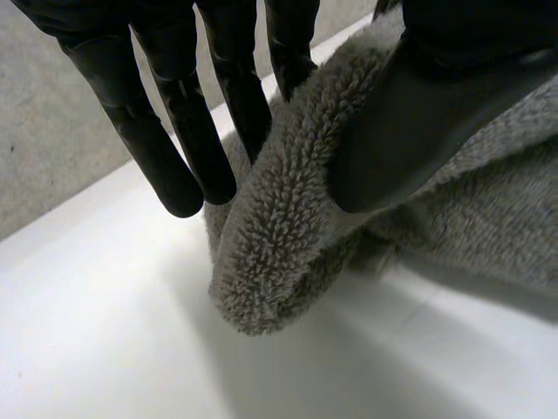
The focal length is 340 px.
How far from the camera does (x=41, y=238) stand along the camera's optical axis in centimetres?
45.8

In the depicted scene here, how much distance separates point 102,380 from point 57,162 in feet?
1.265

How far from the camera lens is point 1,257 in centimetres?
45.5

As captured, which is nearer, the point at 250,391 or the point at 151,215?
the point at 250,391

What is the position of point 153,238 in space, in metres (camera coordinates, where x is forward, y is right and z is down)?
(0.365, -0.134, 0.028)

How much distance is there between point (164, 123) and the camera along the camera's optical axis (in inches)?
22.87

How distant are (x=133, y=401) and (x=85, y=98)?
0.453 meters

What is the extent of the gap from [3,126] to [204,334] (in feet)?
1.457

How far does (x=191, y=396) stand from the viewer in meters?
0.217

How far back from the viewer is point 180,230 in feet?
1.174

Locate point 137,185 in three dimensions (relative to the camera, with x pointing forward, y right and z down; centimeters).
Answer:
(48.0, -20.0, -3.8)

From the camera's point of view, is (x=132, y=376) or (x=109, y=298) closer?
(x=132, y=376)

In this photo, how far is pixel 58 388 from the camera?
0.860 ft

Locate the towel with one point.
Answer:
[279, 227]

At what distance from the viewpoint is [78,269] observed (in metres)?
0.374

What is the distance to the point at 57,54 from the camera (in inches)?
18.83

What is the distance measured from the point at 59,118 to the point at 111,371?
0.406 m

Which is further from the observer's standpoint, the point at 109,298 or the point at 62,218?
the point at 62,218
